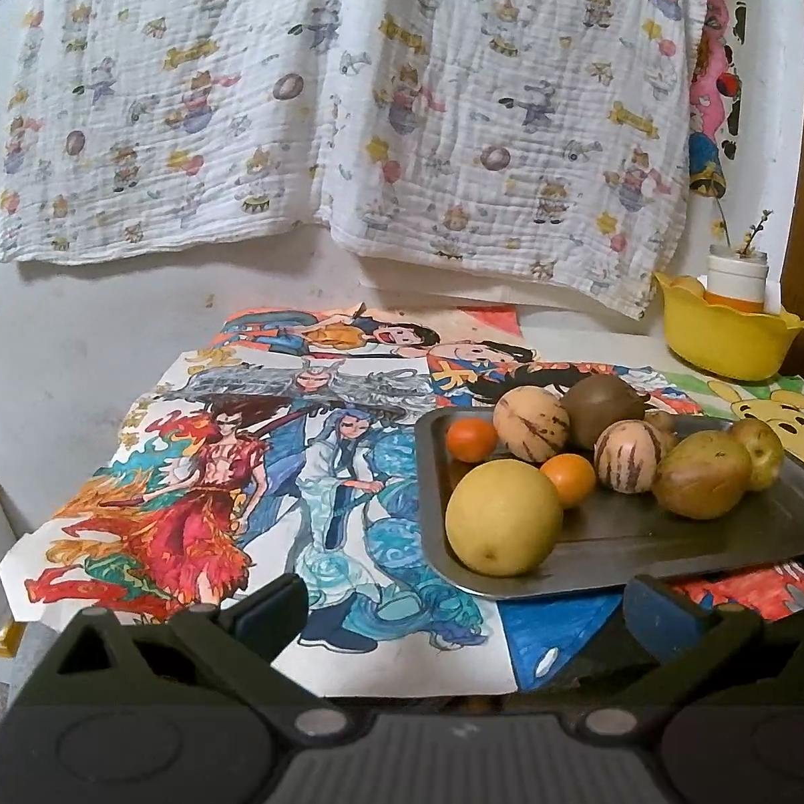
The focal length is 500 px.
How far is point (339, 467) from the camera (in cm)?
31.7
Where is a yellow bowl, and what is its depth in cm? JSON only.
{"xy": [722, 340], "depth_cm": 51.5}
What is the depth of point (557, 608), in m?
0.220
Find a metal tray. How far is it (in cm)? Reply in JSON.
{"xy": [615, 539], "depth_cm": 27.2}
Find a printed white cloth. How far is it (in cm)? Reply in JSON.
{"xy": [489, 135], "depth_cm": 49.3}
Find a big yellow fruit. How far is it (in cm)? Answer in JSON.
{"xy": [503, 512], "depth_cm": 21.4}
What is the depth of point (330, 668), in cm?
18.0
